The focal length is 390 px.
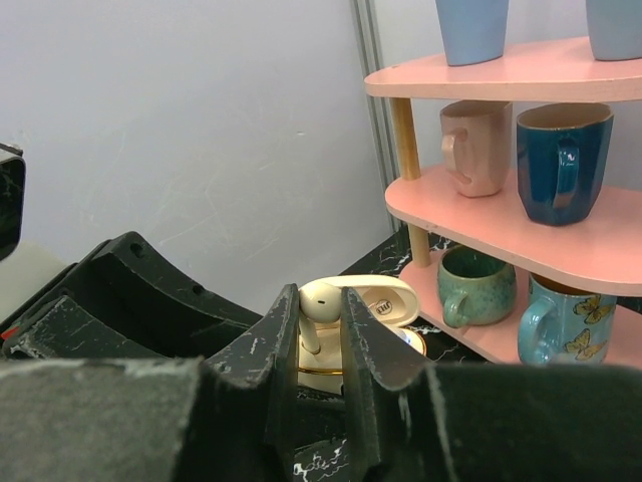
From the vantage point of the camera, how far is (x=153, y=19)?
1.675ft

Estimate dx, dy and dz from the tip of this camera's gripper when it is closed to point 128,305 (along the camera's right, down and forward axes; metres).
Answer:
(-0.081, 0.006, 0.016)

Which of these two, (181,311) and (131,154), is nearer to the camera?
(181,311)

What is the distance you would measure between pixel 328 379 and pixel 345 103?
674mm

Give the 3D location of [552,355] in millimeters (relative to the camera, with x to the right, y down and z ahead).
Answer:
(258, 125, 441)

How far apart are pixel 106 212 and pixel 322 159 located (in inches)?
14.93

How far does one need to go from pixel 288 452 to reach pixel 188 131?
570mm

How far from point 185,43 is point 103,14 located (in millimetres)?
101

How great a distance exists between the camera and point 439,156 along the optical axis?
0.757 metres

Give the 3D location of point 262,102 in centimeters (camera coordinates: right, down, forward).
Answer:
(-10.2, -23.1, 63.7)

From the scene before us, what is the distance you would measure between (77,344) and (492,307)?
490 mm

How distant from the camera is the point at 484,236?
435 mm

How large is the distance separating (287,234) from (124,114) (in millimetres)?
330

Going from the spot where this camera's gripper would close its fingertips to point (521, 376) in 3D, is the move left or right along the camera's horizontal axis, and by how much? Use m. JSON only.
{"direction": "right", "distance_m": 0.018}

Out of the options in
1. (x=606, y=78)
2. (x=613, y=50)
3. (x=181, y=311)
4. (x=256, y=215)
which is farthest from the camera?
(x=256, y=215)

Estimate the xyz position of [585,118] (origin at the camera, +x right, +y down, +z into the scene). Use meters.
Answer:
(0.240, -0.116, 0.359)

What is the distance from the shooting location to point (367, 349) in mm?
86

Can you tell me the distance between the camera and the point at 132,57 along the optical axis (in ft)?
1.661

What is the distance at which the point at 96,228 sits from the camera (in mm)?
528

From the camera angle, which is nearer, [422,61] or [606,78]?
[606,78]

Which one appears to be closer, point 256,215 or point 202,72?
point 202,72

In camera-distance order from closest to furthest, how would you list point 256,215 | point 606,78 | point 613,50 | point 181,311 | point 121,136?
point 181,311
point 606,78
point 613,50
point 121,136
point 256,215

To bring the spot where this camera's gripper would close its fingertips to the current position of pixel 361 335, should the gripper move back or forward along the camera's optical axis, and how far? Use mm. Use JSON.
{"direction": "back", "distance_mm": 54}

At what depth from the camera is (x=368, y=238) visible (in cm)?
87.7

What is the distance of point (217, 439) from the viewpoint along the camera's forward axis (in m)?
0.042

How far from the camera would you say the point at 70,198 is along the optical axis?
501 millimetres

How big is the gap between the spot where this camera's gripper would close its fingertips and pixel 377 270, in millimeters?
625
